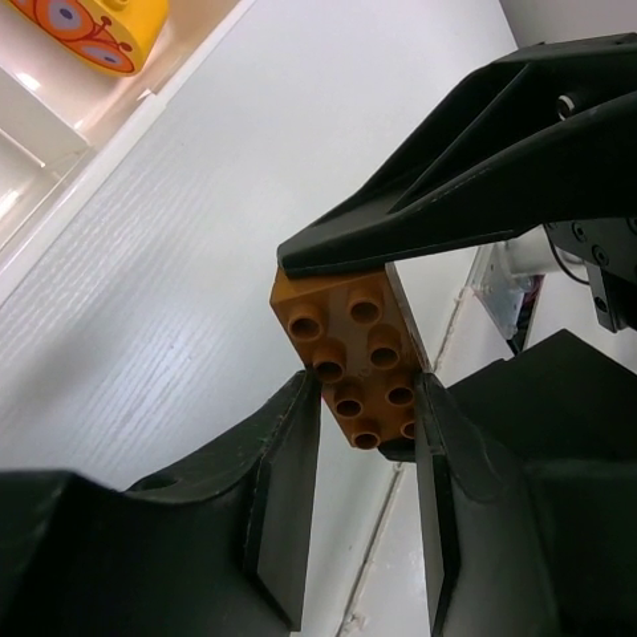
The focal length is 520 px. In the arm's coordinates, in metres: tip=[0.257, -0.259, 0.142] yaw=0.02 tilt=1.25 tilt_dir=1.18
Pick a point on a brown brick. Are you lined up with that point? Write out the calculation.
Brown brick: at (352, 333)
Spot straight below the gripper: (366, 384)
Error right in the picture: about -0.013 m
Error up in the picture: about 0.012 m
Picture right, in the arm's axes = (cos(yaw), sin(yaw)) = (cos(0.02), sin(0.02)) = (1.000, 0.020)
Picture up, in the arm's axes = (-sin(yaw), cos(yaw)) = (-0.020, 1.000)
Move = error right * picture right + error up * picture up = -0.013 * (1.000, 0.020) + 0.012 * (-0.020, 1.000) = (-0.013, 0.012) m
Goal = tip + move = (0.257, -0.259) + (-0.013, 0.012) = (0.244, -0.247) m
Distance to move = sqrt((-0.013)^2 + 0.012^2) = 0.018 m
Lined up (within 0.02 m)? 0.018 < 0.02, so yes
